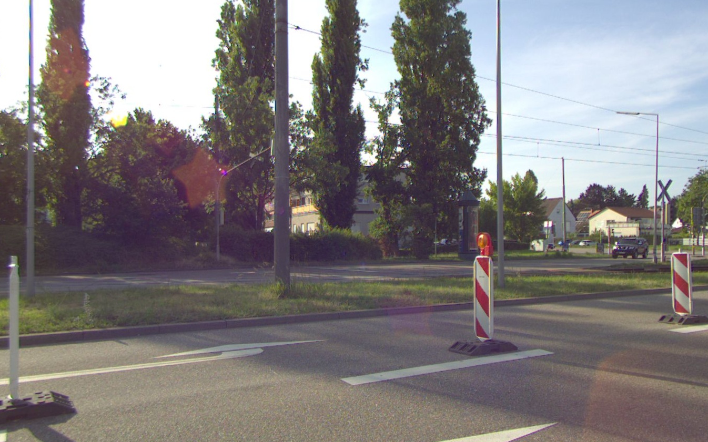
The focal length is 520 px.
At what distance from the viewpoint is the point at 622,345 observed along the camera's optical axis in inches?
277

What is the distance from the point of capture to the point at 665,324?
9152mm

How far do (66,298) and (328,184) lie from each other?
69.5ft

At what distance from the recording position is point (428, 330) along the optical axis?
7.80 meters

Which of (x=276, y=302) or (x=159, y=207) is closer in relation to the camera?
(x=276, y=302)

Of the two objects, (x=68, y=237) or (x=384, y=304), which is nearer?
(x=384, y=304)

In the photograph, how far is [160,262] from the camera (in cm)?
2514

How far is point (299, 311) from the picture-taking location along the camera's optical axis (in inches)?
335

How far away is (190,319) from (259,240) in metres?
23.3

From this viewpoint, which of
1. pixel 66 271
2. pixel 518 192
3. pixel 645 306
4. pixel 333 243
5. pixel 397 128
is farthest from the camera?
pixel 518 192

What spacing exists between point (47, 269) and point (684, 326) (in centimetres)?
2252

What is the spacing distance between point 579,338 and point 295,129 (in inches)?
934

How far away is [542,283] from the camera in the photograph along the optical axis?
13.0 metres

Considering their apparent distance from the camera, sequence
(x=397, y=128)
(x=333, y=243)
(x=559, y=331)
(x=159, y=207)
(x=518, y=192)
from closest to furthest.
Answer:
(x=559, y=331) → (x=159, y=207) → (x=333, y=243) → (x=397, y=128) → (x=518, y=192)

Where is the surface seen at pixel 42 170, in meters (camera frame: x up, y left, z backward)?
(2.88, 18.23, -29.29)

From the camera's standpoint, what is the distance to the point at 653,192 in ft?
104

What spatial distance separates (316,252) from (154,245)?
10.5 metres

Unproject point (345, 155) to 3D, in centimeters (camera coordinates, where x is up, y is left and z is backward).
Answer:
(580, 84, -4798)

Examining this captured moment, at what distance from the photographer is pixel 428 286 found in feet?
40.2

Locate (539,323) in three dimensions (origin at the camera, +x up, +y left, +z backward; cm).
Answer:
(-160, -299, -853)

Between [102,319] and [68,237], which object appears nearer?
[102,319]

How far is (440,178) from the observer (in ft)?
152

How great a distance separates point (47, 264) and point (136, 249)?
14.3 feet
